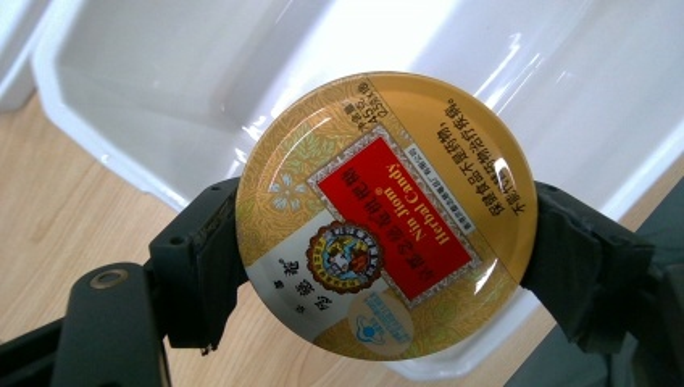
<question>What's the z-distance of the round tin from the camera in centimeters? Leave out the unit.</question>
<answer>6.9</answer>
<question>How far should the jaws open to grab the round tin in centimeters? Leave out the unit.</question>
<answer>6.1</answer>
